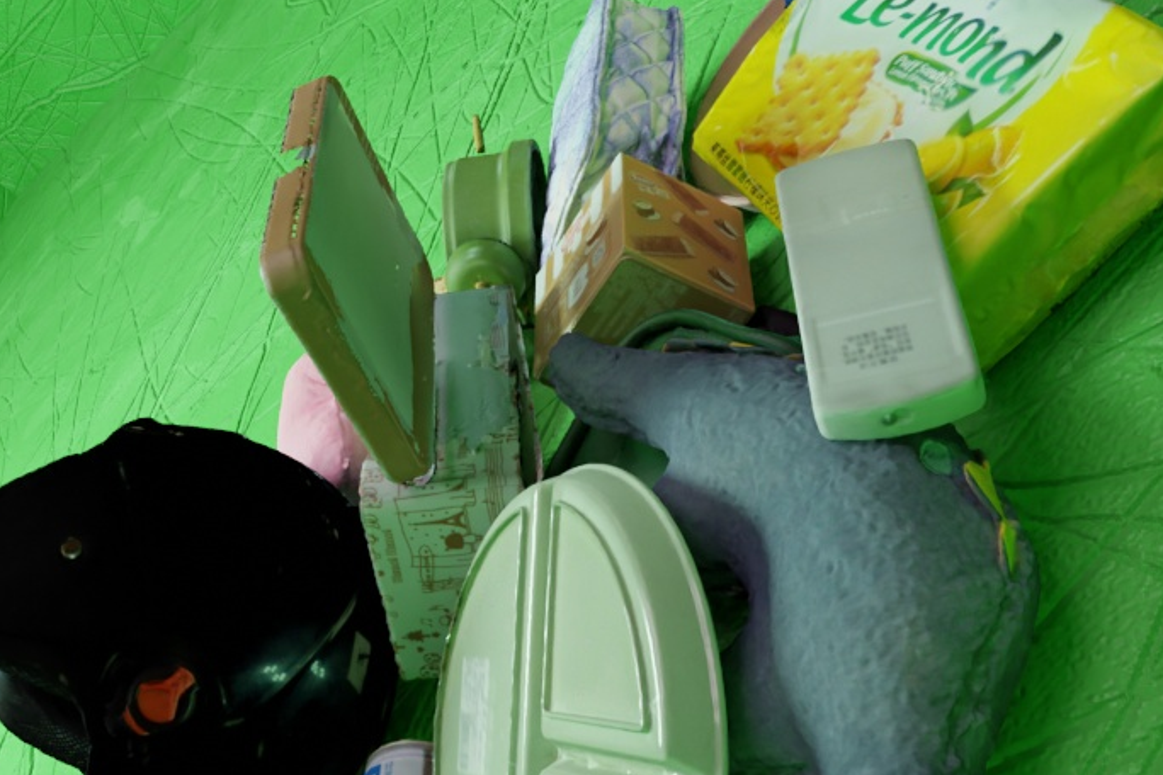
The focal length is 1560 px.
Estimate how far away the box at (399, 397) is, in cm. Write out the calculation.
Opposite edges: (316, 79), (433, 677)
Real size ≈ 29.4 cm
Size in the image = √((433 − 316)² + (677 − 79)²) = 609 px
Depth = focal length × real size / size in the image = 1560 × 29.4 / 609 = 75.3 cm
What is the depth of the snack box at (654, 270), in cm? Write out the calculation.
Opposite edges: (534, 307), (756, 307)
Real size ≈ 11.5 cm
Size in the image = 756 − 534 = 222 px
Depth = focal length × real size / size in the image = 1560 × 11.5 / 222 = 80.8 cm
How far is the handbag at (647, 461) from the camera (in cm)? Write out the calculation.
Opposite edges: (780, 310), (712, 601)
Real size ≈ 13.8 cm
Size in the image = √((780 − 712)² + (601 − 310)²) = 299 px
Depth = focal length × real size / size in the image = 1560 × 13.8 / 299 = 72.0 cm
